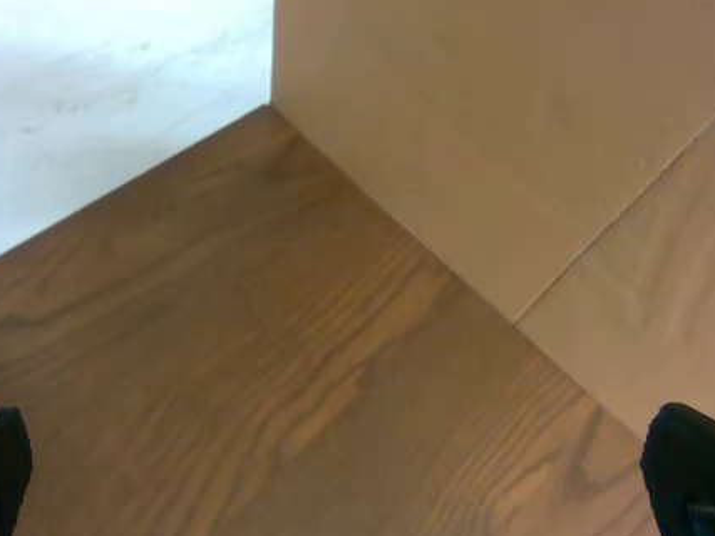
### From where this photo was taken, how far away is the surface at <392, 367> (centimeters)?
56.2

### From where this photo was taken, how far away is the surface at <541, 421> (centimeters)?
55.7

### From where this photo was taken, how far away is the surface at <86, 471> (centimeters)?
47.4

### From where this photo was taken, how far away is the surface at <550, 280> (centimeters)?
51.9

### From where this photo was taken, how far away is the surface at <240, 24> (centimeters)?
57.8

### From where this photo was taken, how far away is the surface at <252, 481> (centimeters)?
49.0

